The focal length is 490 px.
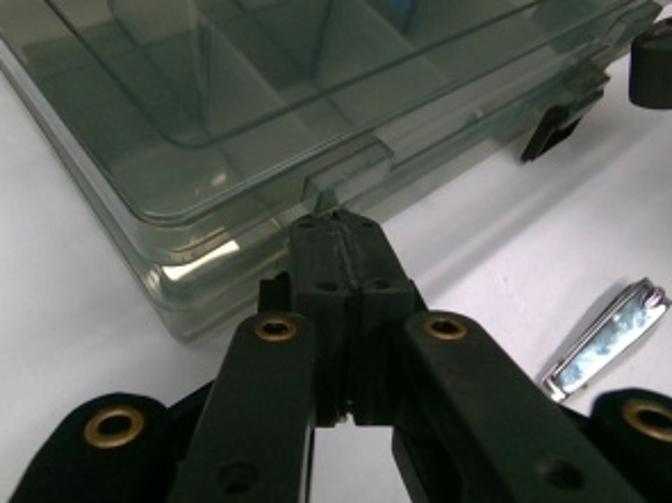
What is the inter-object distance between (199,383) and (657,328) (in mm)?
150

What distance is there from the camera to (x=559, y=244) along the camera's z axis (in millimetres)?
181

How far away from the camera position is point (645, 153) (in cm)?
21.9

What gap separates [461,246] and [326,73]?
0.266 feet

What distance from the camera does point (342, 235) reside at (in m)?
0.10

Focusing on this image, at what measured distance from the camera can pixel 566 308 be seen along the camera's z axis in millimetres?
168

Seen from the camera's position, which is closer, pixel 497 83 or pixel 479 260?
pixel 497 83

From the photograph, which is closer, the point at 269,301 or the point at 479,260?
the point at 269,301

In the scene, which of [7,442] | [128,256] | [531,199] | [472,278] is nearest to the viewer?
[7,442]

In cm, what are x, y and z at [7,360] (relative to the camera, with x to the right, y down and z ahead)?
(-8.2, 2.8, 11.7)

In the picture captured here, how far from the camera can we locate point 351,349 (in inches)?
3.36

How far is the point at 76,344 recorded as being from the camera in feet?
0.40

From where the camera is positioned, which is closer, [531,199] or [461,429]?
[461,429]

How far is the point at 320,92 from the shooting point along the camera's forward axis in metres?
0.18

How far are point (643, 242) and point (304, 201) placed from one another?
0.505 ft

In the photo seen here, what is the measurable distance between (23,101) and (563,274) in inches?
7.33

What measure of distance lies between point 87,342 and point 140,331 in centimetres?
1.3

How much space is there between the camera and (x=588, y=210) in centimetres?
19.3

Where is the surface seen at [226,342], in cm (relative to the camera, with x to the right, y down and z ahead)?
(-3.0, 2.5, 13.2)

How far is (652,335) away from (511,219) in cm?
5.8

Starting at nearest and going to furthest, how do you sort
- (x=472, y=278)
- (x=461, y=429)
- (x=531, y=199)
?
(x=461, y=429), (x=472, y=278), (x=531, y=199)

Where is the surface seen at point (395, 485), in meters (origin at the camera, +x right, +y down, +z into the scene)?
(0.015, 0.060, 0.126)

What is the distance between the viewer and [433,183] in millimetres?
174
